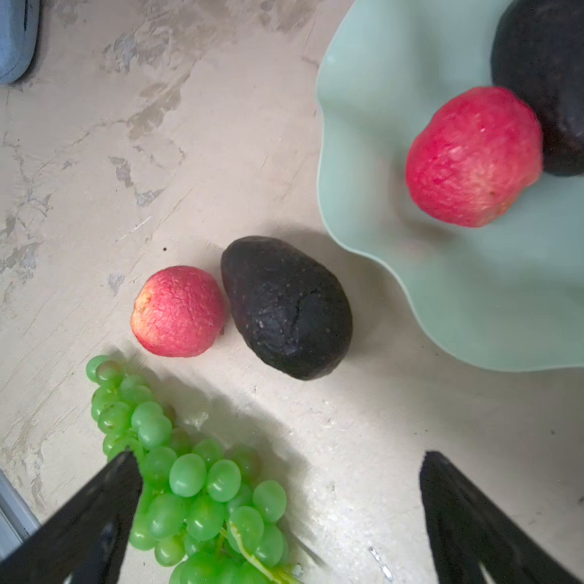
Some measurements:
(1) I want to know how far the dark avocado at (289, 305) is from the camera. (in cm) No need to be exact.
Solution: 15
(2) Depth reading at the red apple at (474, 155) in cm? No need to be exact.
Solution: 14
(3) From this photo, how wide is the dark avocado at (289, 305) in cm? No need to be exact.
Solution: 6
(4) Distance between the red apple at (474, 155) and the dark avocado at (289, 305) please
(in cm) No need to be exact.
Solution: 10
